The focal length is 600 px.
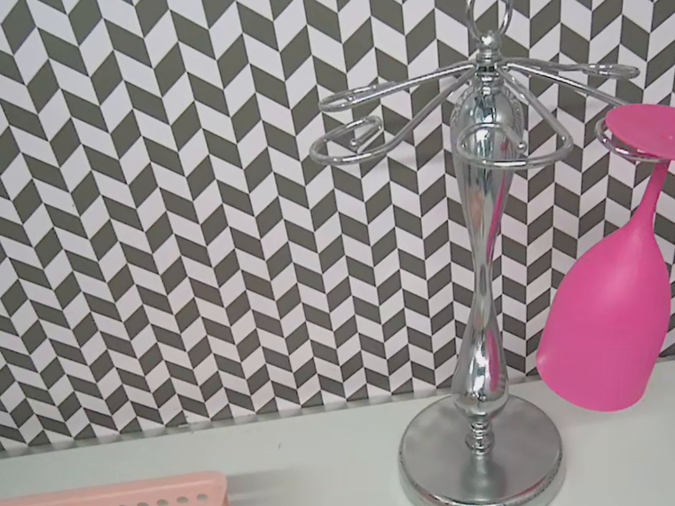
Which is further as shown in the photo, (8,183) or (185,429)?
(185,429)

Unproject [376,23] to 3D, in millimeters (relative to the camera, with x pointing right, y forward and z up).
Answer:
(34, 488, 157)

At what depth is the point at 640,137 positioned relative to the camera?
1.073 feet

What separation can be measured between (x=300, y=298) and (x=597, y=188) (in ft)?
0.94

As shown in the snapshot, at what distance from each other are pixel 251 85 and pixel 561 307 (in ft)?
0.95

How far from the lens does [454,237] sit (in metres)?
0.55

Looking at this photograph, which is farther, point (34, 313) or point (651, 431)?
point (34, 313)

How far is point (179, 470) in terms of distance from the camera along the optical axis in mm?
555

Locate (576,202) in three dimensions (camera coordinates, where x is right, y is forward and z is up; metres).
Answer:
(0.219, 0.537, 0.039)

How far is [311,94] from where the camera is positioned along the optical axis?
1.666 ft

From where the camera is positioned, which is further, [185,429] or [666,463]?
[185,429]

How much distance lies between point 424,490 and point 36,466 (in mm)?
392

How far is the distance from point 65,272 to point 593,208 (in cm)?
48.3

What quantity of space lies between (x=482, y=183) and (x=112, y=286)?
35.9 cm

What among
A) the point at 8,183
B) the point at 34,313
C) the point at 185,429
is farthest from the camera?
the point at 185,429

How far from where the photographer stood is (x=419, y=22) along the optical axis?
488mm

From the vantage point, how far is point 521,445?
49.1cm

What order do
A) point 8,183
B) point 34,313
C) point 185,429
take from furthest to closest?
point 185,429
point 34,313
point 8,183

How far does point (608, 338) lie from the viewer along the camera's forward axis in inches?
14.54

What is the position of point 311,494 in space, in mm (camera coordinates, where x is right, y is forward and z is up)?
(-21, 504, -202)

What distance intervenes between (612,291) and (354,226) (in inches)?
9.66

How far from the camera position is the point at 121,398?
61.7 cm

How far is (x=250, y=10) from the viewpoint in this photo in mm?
486
